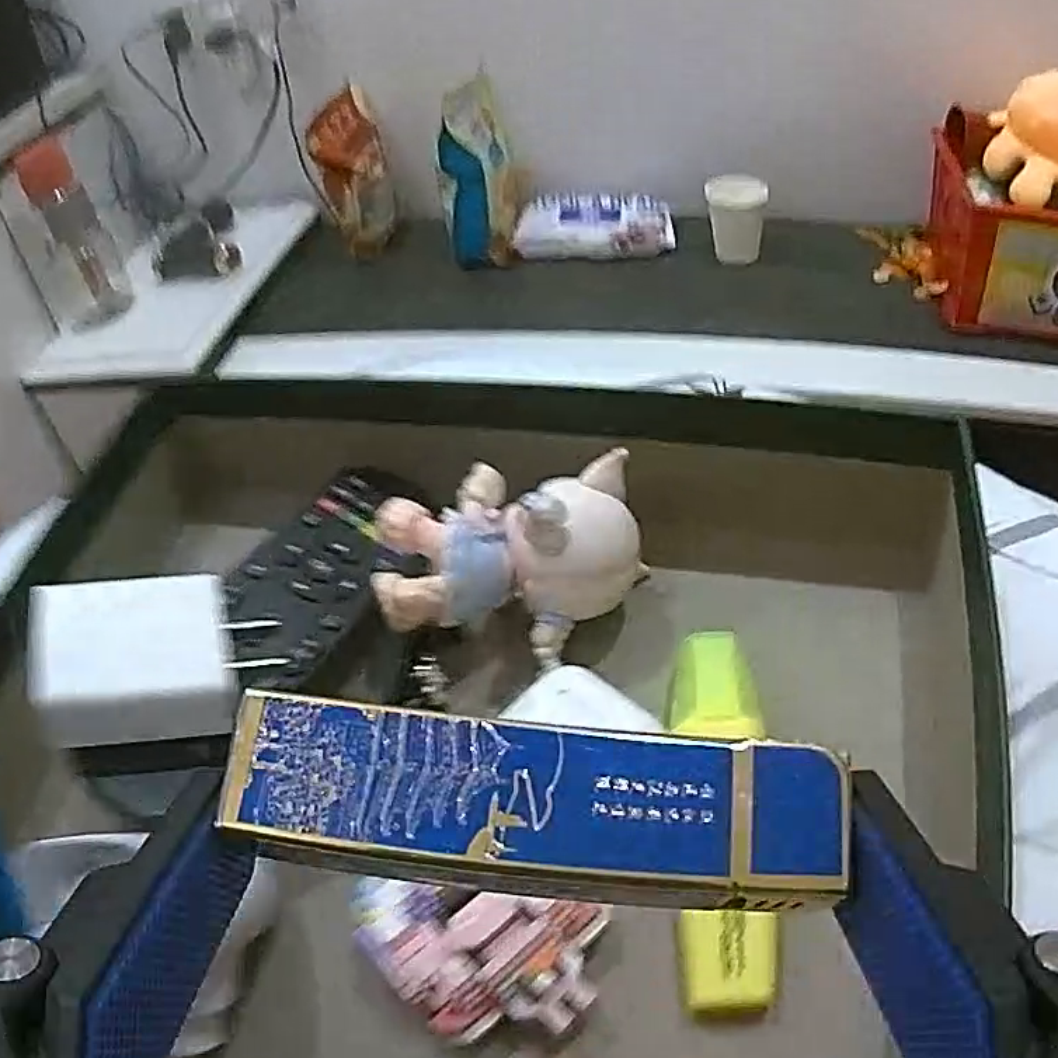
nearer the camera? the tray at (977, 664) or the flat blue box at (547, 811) Should be the flat blue box.
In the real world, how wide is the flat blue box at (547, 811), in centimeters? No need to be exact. I'd estimate 2 cm.
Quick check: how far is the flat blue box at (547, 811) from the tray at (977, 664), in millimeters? Looks like 138 mm.
